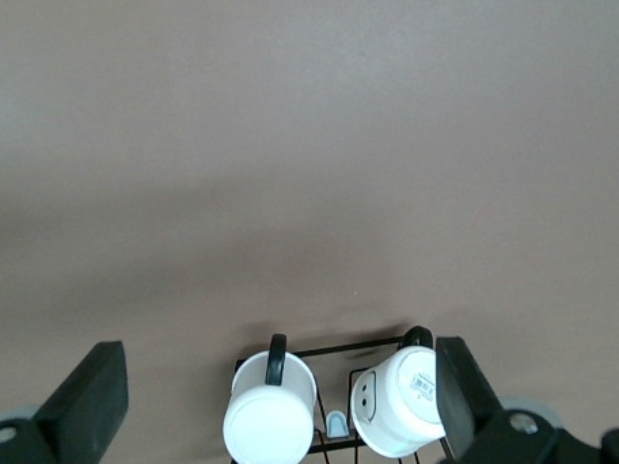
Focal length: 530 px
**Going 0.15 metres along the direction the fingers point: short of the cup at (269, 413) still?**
yep

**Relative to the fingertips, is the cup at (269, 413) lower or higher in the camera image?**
lower

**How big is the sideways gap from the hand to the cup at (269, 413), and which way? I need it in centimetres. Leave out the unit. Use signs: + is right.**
-3.1

